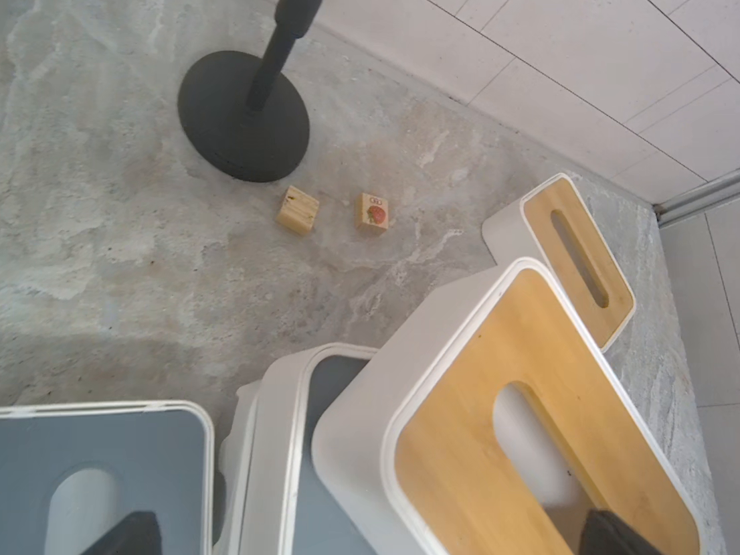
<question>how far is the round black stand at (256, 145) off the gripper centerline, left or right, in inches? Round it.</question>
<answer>Should be 4in to the left.</answer>
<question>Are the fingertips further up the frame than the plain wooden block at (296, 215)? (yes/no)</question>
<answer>No.</answer>
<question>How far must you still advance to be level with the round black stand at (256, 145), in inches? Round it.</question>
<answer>Around 13in to go.</answer>
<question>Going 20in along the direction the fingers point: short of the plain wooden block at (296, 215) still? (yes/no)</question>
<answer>No</answer>
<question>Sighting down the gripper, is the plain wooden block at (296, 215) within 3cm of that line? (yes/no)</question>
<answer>No</answer>
